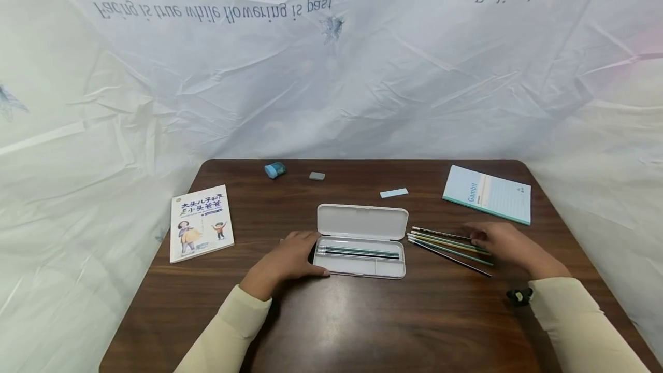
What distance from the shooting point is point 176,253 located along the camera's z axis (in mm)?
564

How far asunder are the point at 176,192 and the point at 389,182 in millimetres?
607

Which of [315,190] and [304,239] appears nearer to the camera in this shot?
[304,239]

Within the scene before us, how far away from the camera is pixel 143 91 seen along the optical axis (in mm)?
505

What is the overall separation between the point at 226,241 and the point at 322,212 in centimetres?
25.3

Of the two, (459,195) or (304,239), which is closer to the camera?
(304,239)

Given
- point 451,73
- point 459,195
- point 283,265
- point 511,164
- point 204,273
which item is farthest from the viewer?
point 511,164

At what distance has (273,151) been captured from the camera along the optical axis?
0.743m

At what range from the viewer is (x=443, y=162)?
2.393ft

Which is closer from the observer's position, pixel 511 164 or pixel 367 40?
pixel 367 40

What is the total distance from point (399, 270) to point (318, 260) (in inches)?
7.11

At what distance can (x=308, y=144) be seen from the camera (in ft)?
2.290

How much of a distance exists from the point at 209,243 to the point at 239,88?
0.405 m

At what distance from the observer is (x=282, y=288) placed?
0.516 meters

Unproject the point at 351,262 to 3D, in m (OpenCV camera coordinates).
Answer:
(0.047, 0.194, 0.537)

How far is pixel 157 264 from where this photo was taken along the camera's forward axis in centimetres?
55.9

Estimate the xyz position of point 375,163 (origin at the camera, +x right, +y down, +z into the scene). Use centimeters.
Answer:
(13.8, -7.4, 74.0)

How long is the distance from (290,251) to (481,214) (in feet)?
1.605

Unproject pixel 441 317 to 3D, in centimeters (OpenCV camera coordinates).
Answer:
(21.8, 28.9, 47.0)

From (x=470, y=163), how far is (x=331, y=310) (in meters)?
0.605

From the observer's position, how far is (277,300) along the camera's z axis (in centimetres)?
50.0

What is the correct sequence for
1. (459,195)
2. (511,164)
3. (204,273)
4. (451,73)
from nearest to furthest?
(451,73) → (204,273) → (459,195) → (511,164)

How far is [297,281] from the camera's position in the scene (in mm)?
522
